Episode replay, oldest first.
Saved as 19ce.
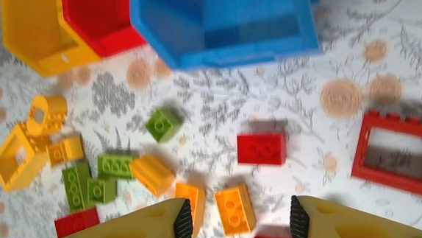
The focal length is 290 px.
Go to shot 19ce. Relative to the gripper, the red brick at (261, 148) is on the right.
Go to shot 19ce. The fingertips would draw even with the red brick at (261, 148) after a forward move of 17.7 cm.
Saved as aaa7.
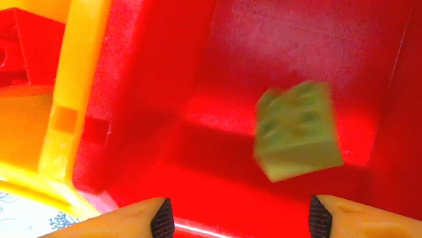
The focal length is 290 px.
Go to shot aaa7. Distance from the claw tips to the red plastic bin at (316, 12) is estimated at 10.4 cm.
